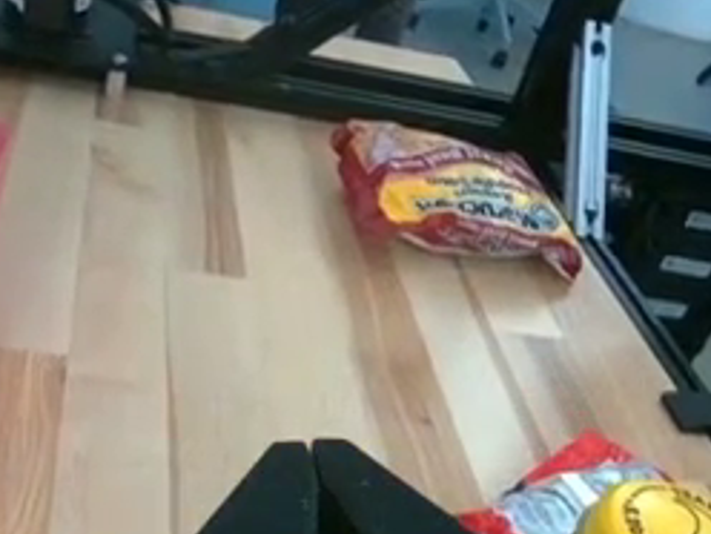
Answer this for the image: the point at (517, 93) closer to the camera than the point at (342, 518)?
nope
Is distance camera to the point at (73, 406) smaller than 200 millimeters?
nope
Which lies at the greater depth: the point at (442, 119) or the point at (167, 406)?
the point at (442, 119)
Looking at this photo, what's the depth of the point at (569, 21)?
about 681 millimeters
How far apart are the point at (342, 518) and the point at (167, 406) in real space, point to point?
about 312 millimeters
please estimate depth for the point at (703, 460)
about 470 millimeters
Compute the norm of the vector from the point at (73, 406) to the point at (569, 21).
about 467 millimeters
What's the straight distance from the point at (517, 93) over to the point at (703, 460)?
about 334 millimeters
